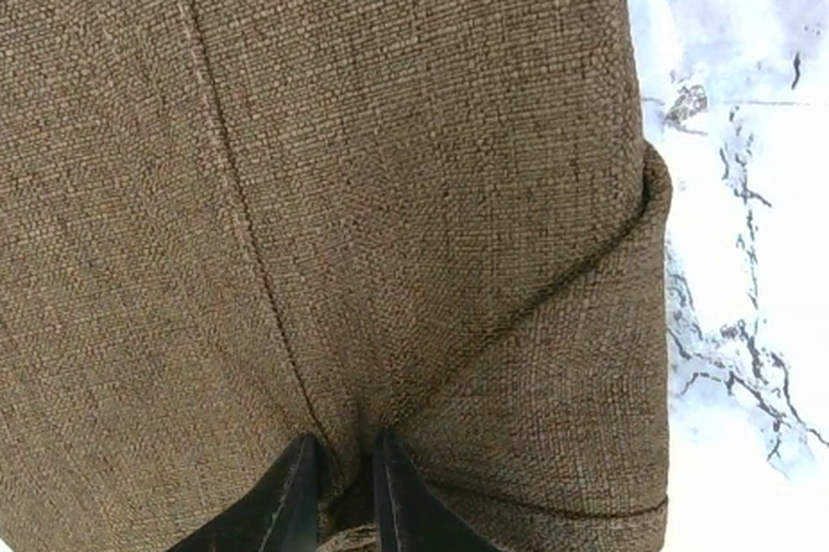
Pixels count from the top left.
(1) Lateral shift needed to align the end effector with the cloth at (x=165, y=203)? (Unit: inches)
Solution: left by 1.2
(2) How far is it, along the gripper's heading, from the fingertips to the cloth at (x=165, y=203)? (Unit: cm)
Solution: 2.0
